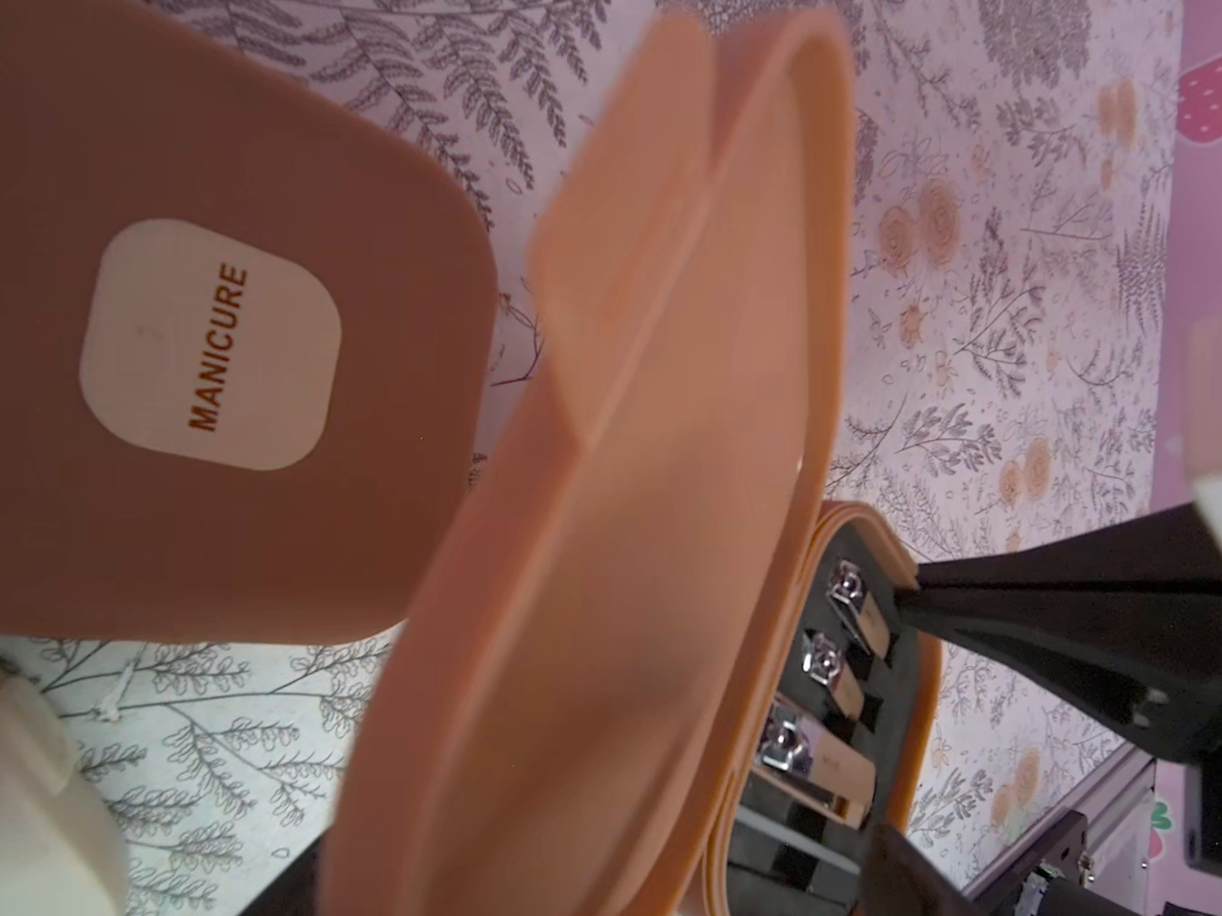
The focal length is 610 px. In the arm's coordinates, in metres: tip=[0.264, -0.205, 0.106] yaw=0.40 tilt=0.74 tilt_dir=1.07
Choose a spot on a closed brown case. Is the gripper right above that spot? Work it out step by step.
Closed brown case: pixel (145, 314)
Spot straight below the gripper: (428, 678)
Error right in the picture ≈ -0.059 m
Error up in the picture ≈ 0.081 m
Picture right, in the arm's axes = (cos(yaw), sin(yaw)) = (cos(0.40), sin(0.40)) = (0.921, 0.389)
Picture up, in the arm's axes = (-sin(yaw), cos(yaw)) = (-0.389, 0.921)
Move = error right × picture right + error up × picture up = -0.059 × (0.921, 0.389) + 0.081 × (-0.389, 0.921) = (-0.086, 0.052) m
Goal = tip + move = (0.264, -0.205) + (-0.086, 0.052) = (0.178, -0.153) m
Distance to move = √((-0.086)² + 0.052²) = 0.100 m
Lined up (within 0.02 m)? 0.100 ≥ 0.02, so no
